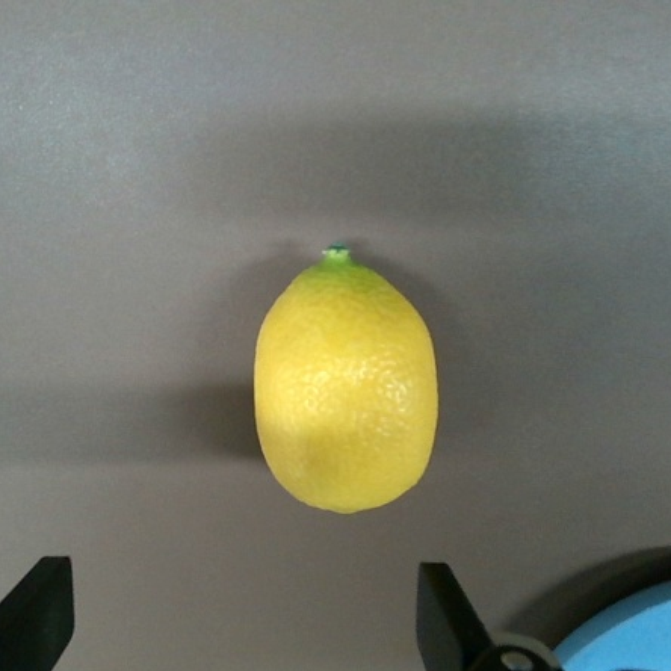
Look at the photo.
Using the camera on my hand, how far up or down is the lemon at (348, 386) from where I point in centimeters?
Up by 5.6 cm.
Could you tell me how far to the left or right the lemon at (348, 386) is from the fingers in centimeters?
Right by 3.0 cm.
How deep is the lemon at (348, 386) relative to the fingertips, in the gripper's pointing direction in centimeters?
About 1.7 cm.
